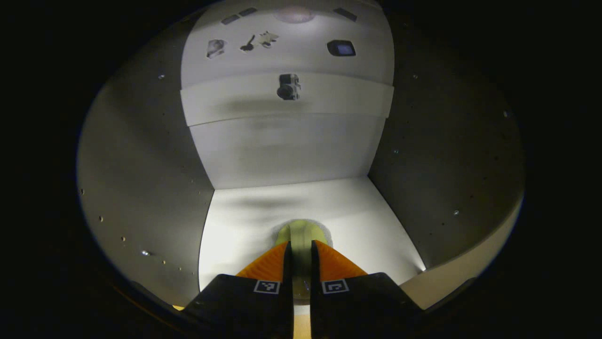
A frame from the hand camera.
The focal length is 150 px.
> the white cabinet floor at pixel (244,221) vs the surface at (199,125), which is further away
the white cabinet floor at pixel (244,221)
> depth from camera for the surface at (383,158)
28.7cm
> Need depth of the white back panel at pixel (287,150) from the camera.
26.2cm
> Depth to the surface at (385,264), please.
17.4cm
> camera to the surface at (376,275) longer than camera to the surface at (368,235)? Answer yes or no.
no
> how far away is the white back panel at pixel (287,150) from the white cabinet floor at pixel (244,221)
16.3cm
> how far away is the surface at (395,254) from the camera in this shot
18.6cm
